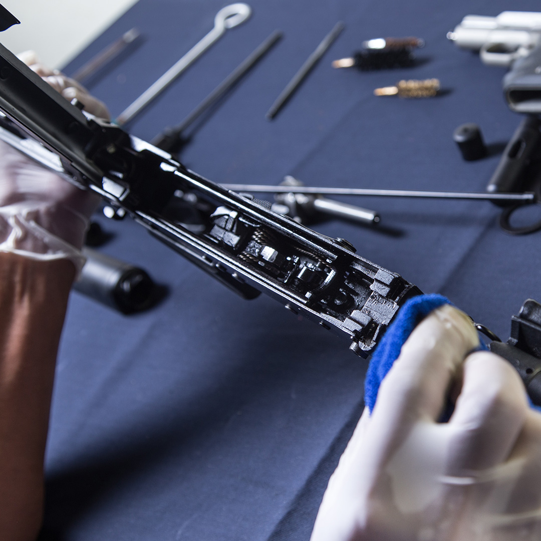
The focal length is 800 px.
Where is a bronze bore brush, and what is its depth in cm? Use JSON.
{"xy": [411, 88], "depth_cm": 83.4}
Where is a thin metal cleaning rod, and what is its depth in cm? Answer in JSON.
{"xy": [372, 193], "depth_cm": 73.3}
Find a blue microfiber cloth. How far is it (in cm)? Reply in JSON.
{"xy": [397, 341], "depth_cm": 50.6}
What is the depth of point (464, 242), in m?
0.705
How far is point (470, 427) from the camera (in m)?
0.471
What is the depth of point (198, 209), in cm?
73.8
